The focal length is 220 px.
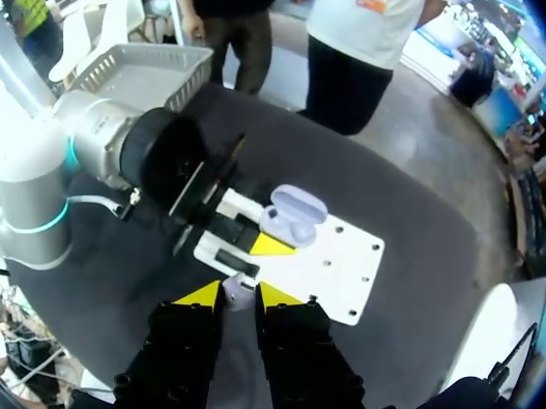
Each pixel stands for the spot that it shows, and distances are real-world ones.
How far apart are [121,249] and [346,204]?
1.322 feet

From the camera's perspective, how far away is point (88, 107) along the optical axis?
0.170 meters

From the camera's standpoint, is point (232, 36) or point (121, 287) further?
point (232, 36)

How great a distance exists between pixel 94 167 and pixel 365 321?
45.6 centimetres

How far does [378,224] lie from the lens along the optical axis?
382 millimetres

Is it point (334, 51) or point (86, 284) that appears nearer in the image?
point (86, 284)

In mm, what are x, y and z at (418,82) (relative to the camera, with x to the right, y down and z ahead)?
(1650, -1331, 1752)

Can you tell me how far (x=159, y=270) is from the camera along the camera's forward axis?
0.304 m

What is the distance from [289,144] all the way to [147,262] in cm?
32.9

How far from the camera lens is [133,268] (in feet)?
0.972

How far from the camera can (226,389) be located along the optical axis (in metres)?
0.258

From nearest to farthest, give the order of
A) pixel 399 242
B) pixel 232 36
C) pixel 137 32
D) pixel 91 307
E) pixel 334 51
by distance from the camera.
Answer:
pixel 91 307, pixel 399 242, pixel 334 51, pixel 232 36, pixel 137 32

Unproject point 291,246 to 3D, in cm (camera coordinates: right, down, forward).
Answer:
(1.6, 3.5, 18.1)

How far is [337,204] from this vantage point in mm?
381

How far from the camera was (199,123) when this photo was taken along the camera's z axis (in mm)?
394

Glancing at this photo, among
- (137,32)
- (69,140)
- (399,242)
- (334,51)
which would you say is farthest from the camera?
(137,32)

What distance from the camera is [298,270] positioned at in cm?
33.1

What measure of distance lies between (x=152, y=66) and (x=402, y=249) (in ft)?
2.413

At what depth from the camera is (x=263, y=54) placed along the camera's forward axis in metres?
0.864

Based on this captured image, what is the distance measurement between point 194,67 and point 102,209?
1.066 feet

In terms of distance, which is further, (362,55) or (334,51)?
(334,51)

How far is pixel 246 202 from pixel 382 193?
271mm

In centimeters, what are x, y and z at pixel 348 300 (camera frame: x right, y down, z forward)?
(12.9, 15.8, 32.5)
